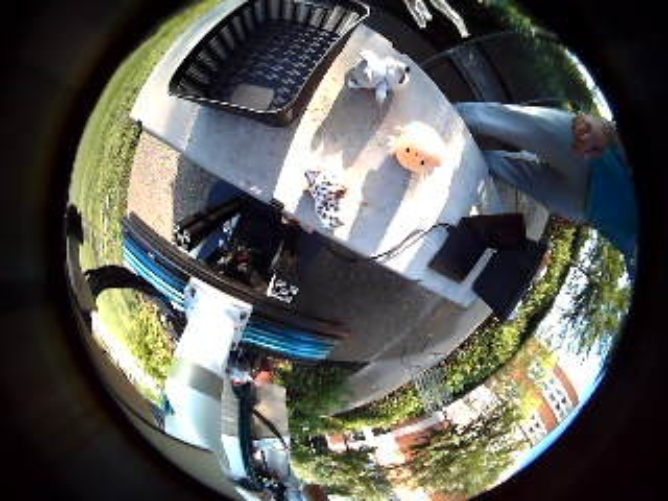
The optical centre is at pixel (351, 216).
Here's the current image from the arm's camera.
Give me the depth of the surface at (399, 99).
Around 336 mm
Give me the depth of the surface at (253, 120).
Around 278 mm
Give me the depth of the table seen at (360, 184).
Around 402 mm
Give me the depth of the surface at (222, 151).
Around 286 mm
